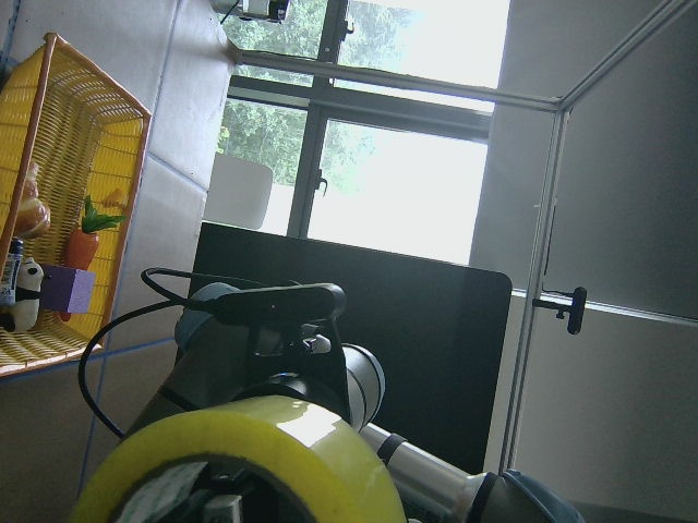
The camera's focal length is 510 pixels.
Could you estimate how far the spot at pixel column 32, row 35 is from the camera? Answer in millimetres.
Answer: 628mm from the camera.
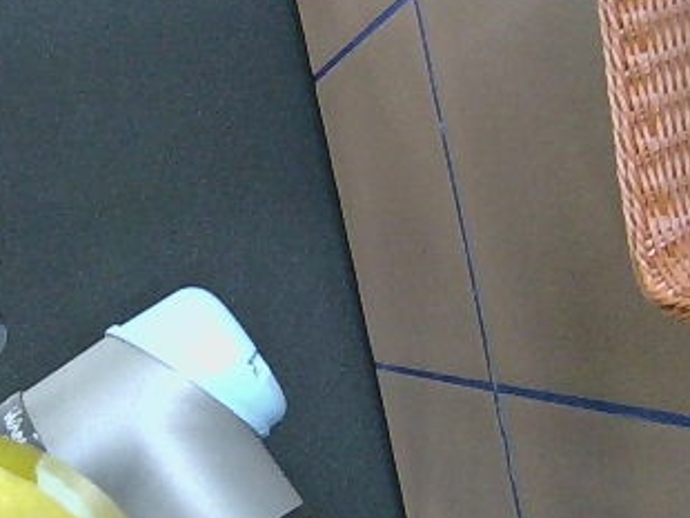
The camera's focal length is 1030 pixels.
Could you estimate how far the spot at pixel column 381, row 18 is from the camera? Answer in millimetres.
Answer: 1141mm from the camera.
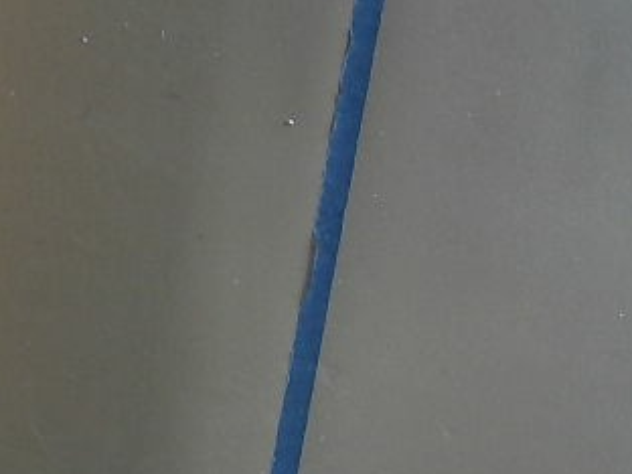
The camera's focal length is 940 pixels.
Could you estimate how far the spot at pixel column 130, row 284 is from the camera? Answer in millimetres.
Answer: 342mm from the camera.
